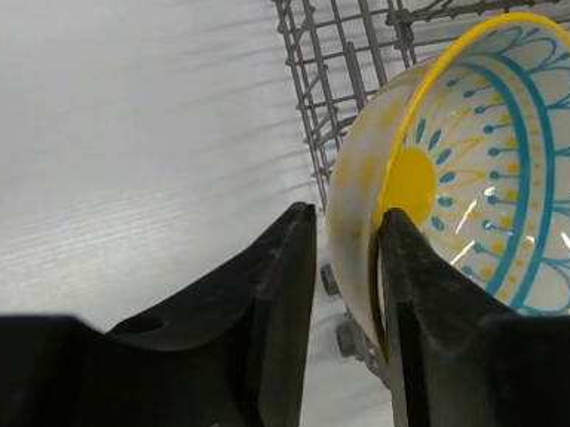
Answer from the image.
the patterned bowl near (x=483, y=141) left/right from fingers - 1.9 inches right
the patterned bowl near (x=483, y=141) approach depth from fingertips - 2.2 inches
